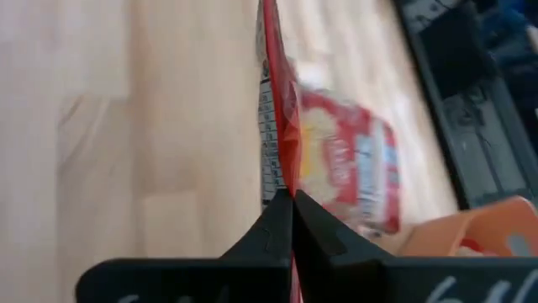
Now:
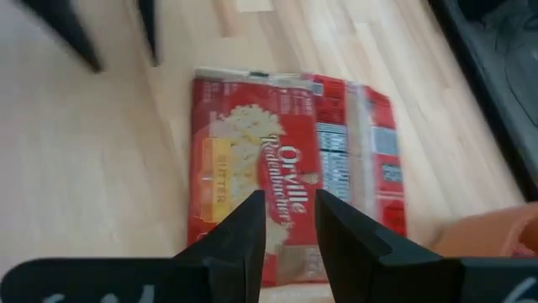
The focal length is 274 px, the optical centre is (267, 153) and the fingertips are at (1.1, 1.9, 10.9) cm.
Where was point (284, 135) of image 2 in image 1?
[338, 133]
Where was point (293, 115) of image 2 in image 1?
[344, 122]
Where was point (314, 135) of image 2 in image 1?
[354, 138]
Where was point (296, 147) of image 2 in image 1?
[344, 142]
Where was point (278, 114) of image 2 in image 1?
[336, 119]
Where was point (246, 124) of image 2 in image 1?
[318, 119]
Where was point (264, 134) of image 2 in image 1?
[328, 128]
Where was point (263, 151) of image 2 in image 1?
[327, 139]
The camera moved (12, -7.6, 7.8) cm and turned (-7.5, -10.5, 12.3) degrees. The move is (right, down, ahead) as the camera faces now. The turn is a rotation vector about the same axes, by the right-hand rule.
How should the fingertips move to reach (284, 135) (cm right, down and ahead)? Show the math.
Match in image 1: (338, 133)
Lens distortion: small
Without the rotation = (338, 133) rotated by (7.5, 10.5, -12.3) degrees = (386, 72)
Disparity in x = 386 - 284 = 102 px
Pixels from centre = 386 - 267 = 119 px
Depth = (focal length * move right - pixels from centre * move ahead) / disparity = (274 * 12 - 119 * 7.8) / 102 = (3288 - 928.2) / 102 = 2359.8 / 102 = 23.1 cm
Right of the camera = (x - centre x) * depth / focal length = (284 - 267) * 23.1 / 274 = 1.4 cm
Down from the camera = (y - centre y) * depth / focal length = (135 - 153) * 23.1 / 274 = -1.5 cm
Offset = (right, down, depth) - fingertips = (1.4, -1.5, 23.1) - (1.1, 1.9, 10.9) = (0.3, -3.4, 12.2) cm
Between the fingers? no
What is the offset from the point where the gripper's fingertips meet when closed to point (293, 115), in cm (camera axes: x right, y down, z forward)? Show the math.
Match in image 1: (344, 122)
Lens distortion: small
Without the rotation = (344, 122) rotated by (7.5, 10.5, -12.3) degrees = (391, 58)
Disparity in x = 391 - 293 = 98 px
Pixels from centre = 391 - 267 = 124 px
Depth = (focal length * move right - pixels from centre * move ahead) / disparity = (274 * 12 - 124 * 7.8) / 98 = (3288 - 967.2) / 98 = 2320.8 / 98 = 23.7 cm
Right of the camera = (x - centre x) * depth / focal length = (293 - 267) * 23.7 / 274 = 2.2 cm
Down from the camera = (y - centre y) * depth / focal length = (115 - 153) * 23.7 / 274 = -3.3 cm
Offset = (right, down, depth) - fingertips = (2.2, -3.3, 23.7) - (1.1, 1.9, 10.9) = (1.1, -5.2, 12.8) cm
Between the fingers? no
